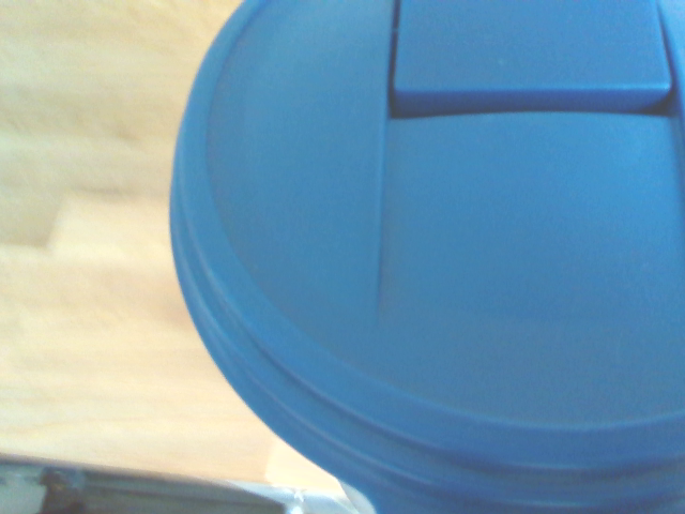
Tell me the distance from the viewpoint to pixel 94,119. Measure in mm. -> 542 mm
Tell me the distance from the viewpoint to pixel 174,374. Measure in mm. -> 456 mm
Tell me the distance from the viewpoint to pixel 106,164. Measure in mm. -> 524 mm
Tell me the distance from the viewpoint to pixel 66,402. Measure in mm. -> 454 mm
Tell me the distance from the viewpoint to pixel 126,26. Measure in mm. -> 576 mm
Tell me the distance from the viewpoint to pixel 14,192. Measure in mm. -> 519 mm
